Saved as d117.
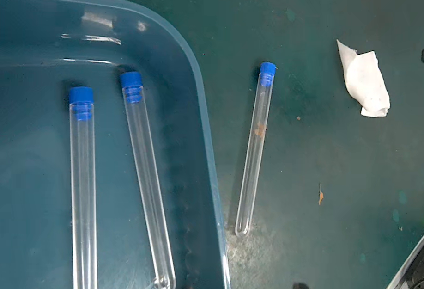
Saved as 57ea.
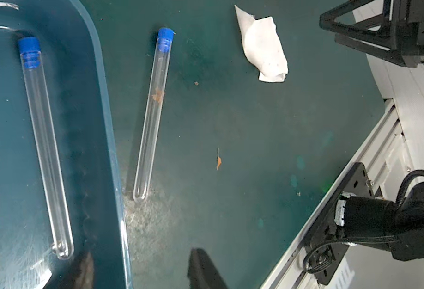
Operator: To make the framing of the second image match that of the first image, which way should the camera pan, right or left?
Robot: Left
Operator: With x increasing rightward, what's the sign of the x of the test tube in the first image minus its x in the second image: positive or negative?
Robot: Positive
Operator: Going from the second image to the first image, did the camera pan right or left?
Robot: Left
